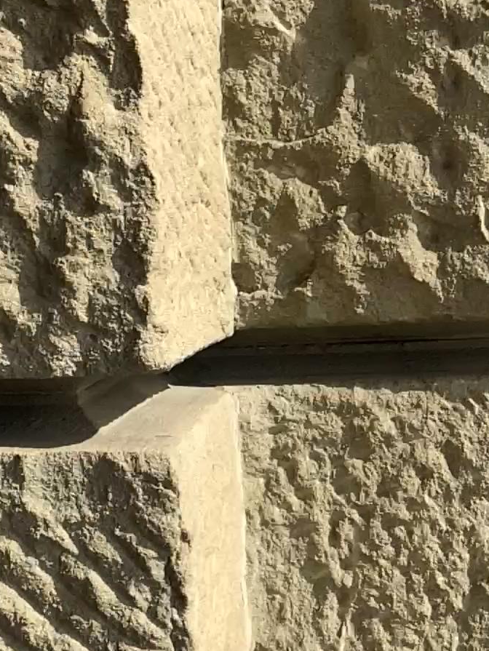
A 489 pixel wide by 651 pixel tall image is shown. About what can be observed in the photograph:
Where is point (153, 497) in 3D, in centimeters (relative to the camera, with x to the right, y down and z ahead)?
(-8, 15, 103)

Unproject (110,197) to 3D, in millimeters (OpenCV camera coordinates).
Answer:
(-115, -110, 1003)

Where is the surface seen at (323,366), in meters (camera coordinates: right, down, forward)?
(0.09, 0.05, 1.41)

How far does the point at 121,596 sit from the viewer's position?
3.41 ft

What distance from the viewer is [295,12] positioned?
1.33 m

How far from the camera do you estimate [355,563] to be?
4.53 feet

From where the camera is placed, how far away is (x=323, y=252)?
4.42 ft

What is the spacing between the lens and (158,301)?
105cm

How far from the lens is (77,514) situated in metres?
1.04

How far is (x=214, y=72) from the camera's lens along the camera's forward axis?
1.17 metres

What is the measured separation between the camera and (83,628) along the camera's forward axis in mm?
1045

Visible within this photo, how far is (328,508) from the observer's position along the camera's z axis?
1383 mm
